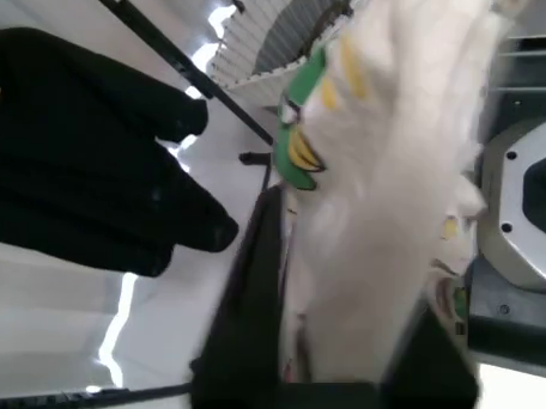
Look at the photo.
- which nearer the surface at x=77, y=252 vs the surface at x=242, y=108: the surface at x=77, y=252
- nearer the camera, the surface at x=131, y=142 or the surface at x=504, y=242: the surface at x=504, y=242
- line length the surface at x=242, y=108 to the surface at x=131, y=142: 46.6 centimeters
